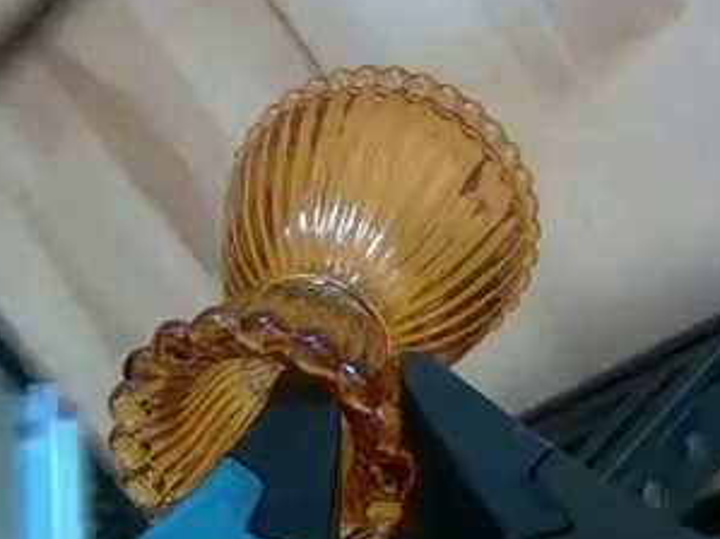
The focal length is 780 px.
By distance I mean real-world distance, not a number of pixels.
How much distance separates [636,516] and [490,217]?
0.298 feet

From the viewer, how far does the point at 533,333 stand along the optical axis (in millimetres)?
253

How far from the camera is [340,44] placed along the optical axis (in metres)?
0.238

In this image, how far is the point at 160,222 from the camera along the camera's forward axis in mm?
276

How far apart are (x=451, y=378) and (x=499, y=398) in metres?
0.174

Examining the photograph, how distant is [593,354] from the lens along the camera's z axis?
0.251 m

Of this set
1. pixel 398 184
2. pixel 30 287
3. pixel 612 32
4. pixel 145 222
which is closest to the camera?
pixel 398 184

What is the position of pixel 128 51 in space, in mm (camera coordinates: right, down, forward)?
(-78, -74, 257)

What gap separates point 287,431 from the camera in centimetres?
7.9

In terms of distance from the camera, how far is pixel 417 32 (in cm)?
23.1

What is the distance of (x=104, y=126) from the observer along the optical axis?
0.881ft

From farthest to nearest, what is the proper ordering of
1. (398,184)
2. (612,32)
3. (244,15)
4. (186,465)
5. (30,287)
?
(30,287) → (244,15) → (612,32) → (398,184) → (186,465)

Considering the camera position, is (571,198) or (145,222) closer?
(571,198)

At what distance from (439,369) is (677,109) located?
6.09 inches

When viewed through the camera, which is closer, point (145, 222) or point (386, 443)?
point (386, 443)

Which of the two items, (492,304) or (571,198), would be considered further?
(571,198)

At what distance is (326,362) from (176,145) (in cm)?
18.3

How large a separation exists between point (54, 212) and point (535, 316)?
0.178 m

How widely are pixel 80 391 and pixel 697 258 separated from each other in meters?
0.232

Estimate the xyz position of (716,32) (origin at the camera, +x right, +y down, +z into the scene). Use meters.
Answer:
(0.094, -0.063, 0.212)

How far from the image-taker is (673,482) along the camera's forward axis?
7.99 inches

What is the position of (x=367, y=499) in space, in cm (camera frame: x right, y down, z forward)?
(0.1, 2.7, 9.2)

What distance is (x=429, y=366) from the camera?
101mm
